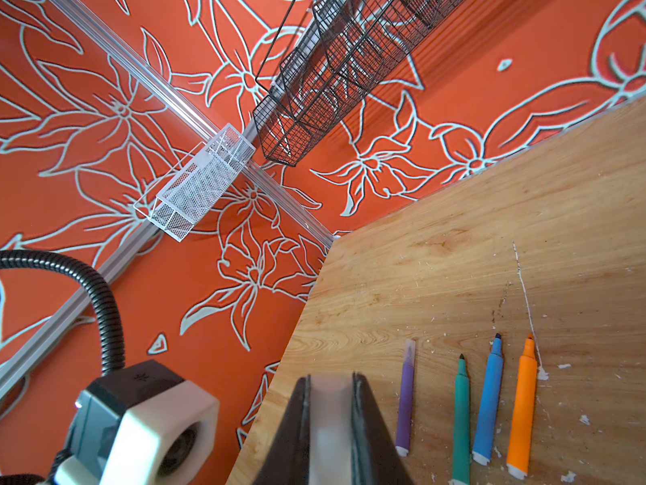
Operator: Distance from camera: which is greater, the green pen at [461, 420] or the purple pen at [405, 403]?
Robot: the purple pen
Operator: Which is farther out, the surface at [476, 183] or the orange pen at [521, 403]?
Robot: the surface at [476, 183]
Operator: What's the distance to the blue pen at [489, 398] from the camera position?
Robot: approximately 28.0 centimeters
